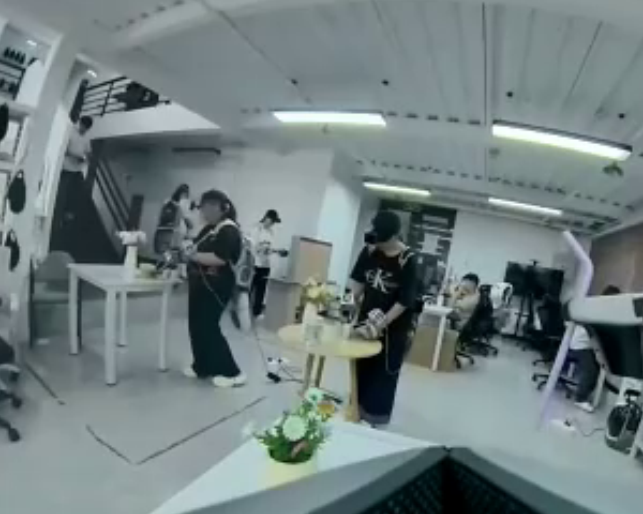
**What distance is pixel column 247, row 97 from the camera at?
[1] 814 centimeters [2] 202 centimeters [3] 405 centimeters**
3

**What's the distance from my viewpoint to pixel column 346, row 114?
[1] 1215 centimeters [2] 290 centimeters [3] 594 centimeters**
2

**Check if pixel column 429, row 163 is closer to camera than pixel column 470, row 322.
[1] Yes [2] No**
2

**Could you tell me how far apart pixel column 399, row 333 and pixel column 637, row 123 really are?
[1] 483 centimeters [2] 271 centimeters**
2

